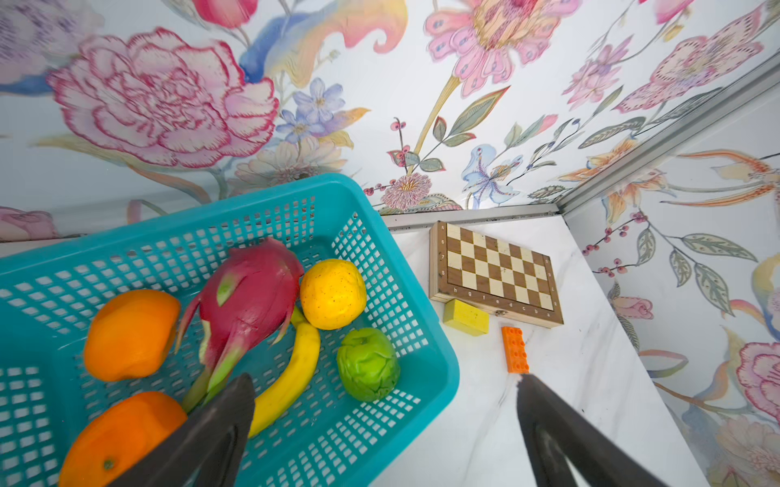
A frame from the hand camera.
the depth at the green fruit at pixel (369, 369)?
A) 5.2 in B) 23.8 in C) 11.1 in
C
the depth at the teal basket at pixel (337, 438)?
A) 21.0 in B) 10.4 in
B
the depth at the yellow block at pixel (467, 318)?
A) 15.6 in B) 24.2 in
A
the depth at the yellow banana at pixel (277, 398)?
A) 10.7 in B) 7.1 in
A
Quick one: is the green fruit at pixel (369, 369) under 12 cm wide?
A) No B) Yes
B
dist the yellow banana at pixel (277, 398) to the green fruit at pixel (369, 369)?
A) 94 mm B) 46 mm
A
